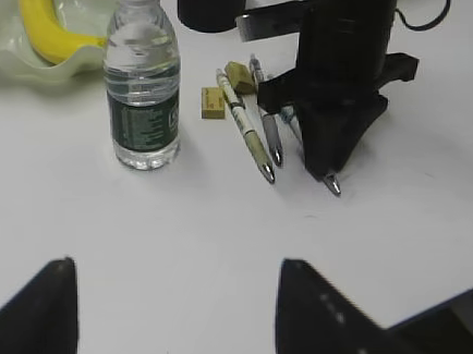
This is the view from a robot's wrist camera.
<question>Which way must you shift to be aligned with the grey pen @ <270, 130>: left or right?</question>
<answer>Right.</answer>
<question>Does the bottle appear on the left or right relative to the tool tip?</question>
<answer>Left.</answer>
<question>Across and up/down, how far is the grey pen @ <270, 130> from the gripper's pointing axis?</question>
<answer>Right 9 cm, then down 7 cm.</answer>
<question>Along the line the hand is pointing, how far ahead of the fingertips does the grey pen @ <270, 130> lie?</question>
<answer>Approx. 35 cm.</answer>
